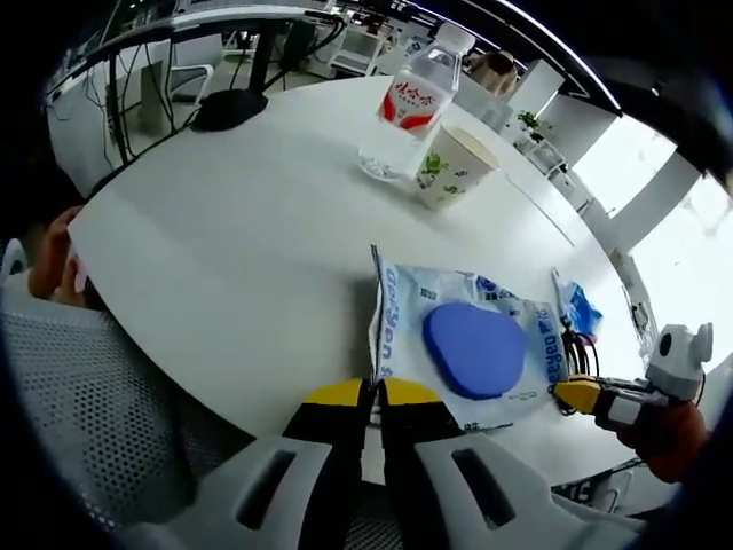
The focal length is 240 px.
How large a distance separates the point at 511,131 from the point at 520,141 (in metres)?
0.241

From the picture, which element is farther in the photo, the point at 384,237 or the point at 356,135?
the point at 356,135

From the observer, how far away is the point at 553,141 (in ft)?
11.451

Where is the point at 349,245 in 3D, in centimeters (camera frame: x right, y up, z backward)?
(-1.8, 2.0, -18.0)

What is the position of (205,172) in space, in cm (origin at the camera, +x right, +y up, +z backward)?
(-14.5, 8.7, -15.9)

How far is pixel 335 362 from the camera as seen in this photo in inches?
5.20

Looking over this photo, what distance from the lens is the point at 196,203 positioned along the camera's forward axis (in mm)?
143

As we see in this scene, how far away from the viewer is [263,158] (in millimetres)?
193

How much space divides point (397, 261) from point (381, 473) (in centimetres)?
15.2

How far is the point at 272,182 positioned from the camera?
0.182 meters

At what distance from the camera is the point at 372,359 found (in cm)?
13.2

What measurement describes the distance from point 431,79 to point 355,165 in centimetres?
12.1

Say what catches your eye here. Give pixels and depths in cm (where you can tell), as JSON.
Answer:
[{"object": "white counter", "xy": [229, 252], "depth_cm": 13.8}, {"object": "wipes packet", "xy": [463, 344], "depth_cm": 15.4}, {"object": "water bottle", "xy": [419, 92]}]

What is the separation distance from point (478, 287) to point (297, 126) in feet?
0.872

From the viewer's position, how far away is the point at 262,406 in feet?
0.337

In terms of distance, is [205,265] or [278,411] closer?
[278,411]

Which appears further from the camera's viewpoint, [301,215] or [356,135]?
[356,135]

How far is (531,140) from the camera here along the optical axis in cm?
245.1
